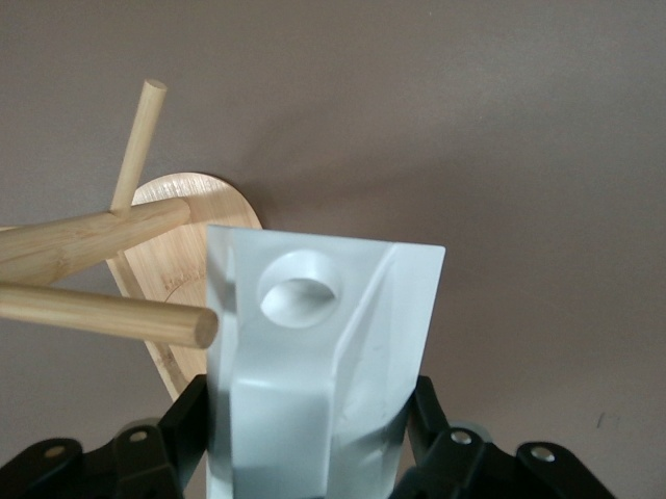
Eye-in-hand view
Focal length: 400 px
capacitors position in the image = not in the image
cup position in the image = [324, 355]
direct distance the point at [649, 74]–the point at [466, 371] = 33.3 cm
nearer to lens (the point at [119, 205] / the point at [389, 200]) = the point at [119, 205]
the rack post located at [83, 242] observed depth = 17.5 cm
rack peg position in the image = [105, 314]
